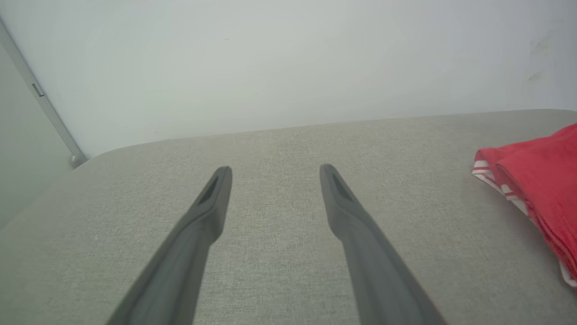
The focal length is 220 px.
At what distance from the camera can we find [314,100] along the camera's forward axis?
24.60 inches

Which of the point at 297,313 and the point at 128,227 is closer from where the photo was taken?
the point at 297,313

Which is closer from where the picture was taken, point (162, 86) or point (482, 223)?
point (482, 223)

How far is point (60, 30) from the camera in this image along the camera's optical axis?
50.8 centimetres

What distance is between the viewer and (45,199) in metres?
0.327

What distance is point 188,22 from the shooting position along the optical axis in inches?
20.24

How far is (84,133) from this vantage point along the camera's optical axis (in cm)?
67.7

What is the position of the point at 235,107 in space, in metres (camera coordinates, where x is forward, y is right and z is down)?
(0.634, -0.151, -0.159)

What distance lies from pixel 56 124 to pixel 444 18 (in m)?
1.118

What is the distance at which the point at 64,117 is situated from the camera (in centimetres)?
64.2

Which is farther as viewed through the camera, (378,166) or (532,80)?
(532,80)

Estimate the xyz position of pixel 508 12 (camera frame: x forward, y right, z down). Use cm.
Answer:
(50.5, 55.0, -37.3)

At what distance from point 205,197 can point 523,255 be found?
10.71 inches

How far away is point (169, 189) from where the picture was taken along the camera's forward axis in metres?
0.303

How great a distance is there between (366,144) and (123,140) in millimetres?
733

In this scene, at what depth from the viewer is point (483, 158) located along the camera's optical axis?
0.261 meters

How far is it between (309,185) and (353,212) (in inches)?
8.06
